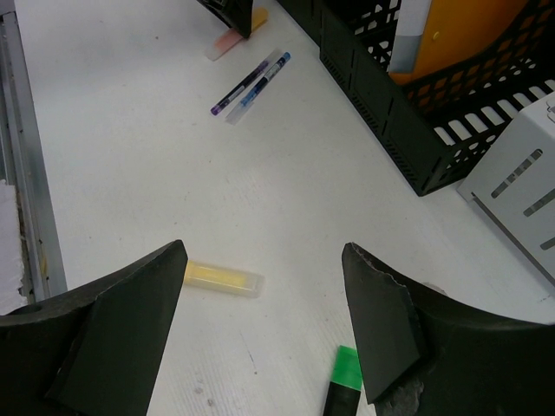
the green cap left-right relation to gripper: right
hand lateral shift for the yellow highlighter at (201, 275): 2.9 inches to the left
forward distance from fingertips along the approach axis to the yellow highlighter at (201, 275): 3.5 inches
